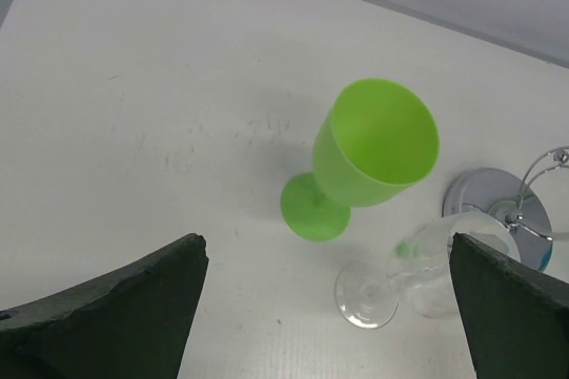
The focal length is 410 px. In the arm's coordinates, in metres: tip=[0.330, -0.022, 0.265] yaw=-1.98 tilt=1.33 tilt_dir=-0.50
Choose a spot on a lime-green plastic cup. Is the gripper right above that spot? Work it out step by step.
Lime-green plastic cup: at (378, 141)
Spot straight below the gripper: (233, 323)
Gap right in the picture ≈ 0.088 m
Gap up in the picture ≈ 0.139 m
Picture right, in the arm's axes = (cos(yaw), sin(yaw)) = (cos(-1.98), sin(-1.98)) = (-0.398, -0.917)
Picture up, in the arm's axes = (-sin(yaw), cos(yaw)) = (0.917, -0.398)
Move = gap right * picture right + gap up * picture up = 0.088 * (-0.398, -0.917) + 0.139 * (0.917, -0.398) = (0.092, -0.136) m
Target = tip + move = (0.330, -0.022) + (0.092, -0.136) = (0.422, -0.158) m
Length of the move = sqrt(0.092^2 + (-0.136)^2) = 0.164 m
Lined up (within 0.02 m)? 0.164 >= 0.02, so no
